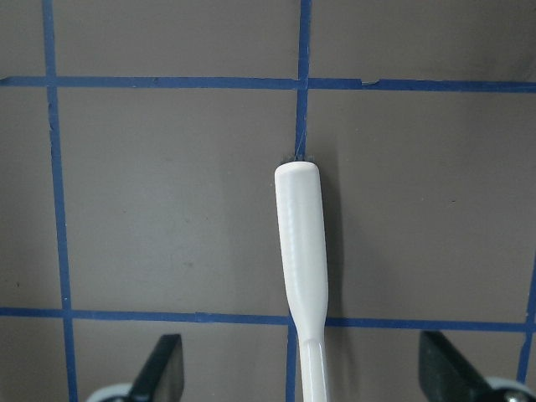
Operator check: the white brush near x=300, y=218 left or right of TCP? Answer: Right
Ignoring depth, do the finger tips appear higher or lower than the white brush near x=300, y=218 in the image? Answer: Lower
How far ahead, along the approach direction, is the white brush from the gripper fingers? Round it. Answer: 0.17 meters
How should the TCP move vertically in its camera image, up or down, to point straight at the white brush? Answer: Up
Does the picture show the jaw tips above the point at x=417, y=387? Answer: Yes
